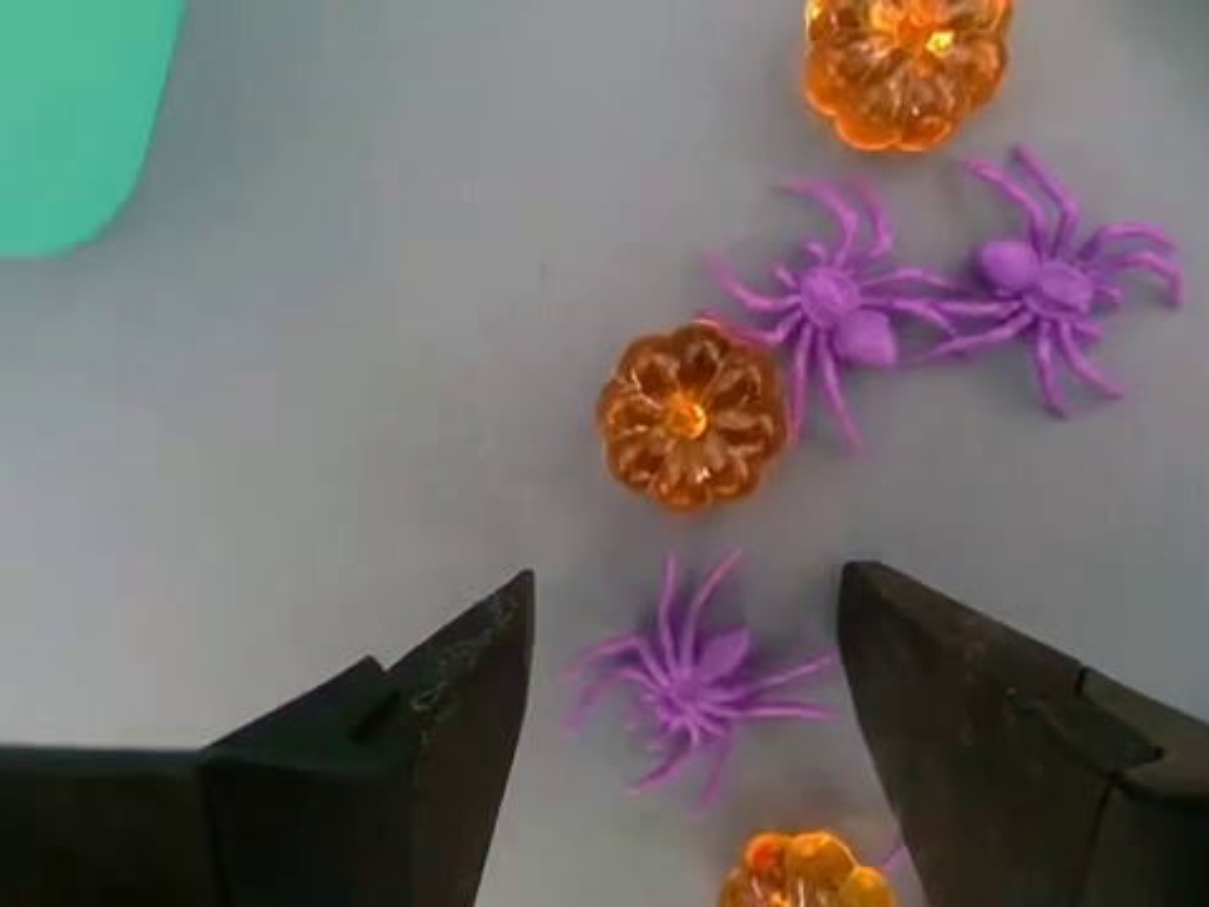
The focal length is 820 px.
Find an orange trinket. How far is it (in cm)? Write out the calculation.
Pixel: (905, 54)
Edges: (807, 75), (1001, 75)
Size in pixels = 1001 - 807 = 194 px
Physical size ≈ 2.0 cm
Distance = focal length × physical size / size in pixels = 820 × 2.0 / 194 = 8.5 cm
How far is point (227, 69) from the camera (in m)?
0.10
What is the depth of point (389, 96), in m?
0.10
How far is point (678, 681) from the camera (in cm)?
10.1
